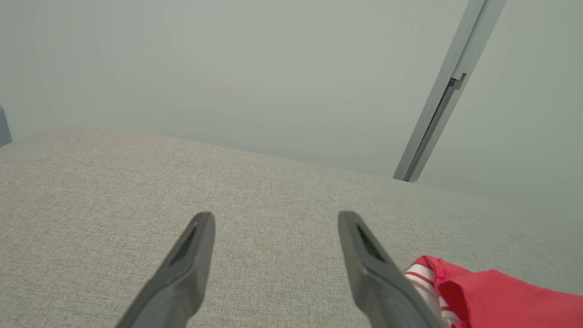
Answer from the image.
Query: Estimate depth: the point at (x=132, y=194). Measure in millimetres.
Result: It's roughly 286 mm from the lens.
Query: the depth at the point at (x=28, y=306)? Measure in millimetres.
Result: I'd estimate 170 mm.
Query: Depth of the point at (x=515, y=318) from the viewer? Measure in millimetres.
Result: Approximately 198 mm.
